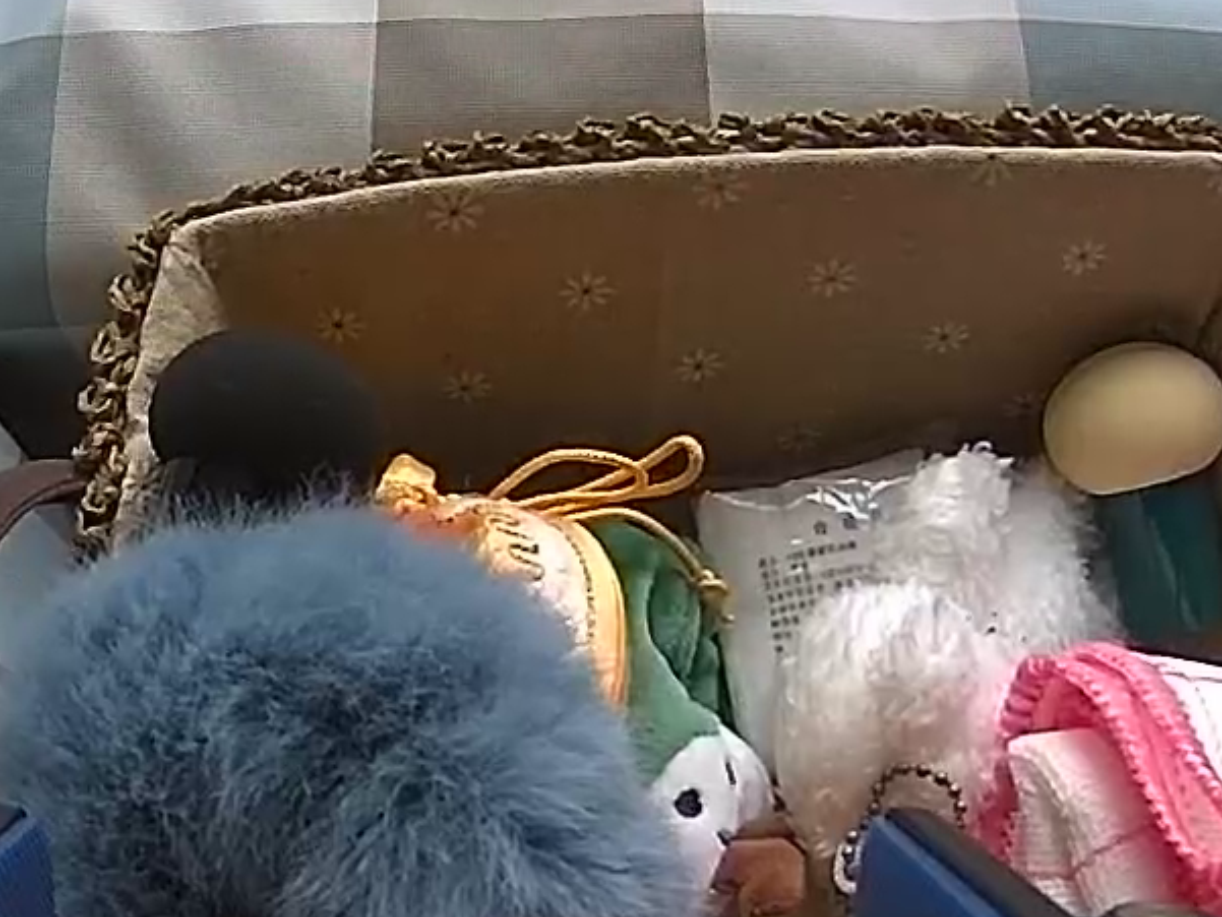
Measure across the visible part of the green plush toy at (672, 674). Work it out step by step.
True size ≈ 6.1 cm
Edge pixels: (622, 518), (727, 841)
Size in pixels = √((727 - 622)² + (841 - 518)²) = 340 px
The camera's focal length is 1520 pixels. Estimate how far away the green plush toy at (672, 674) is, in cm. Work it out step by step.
Depth = focal length × true size / size in pixels = 1520 × 6.1 / 340 = 27.3 cm
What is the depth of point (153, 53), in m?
0.28
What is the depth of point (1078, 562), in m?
0.28
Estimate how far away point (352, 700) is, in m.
0.16
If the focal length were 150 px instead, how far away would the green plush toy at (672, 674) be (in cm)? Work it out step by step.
Depth = focal length × true size / size in pixels = 150 × 6.1 / 340 = 2.7 cm
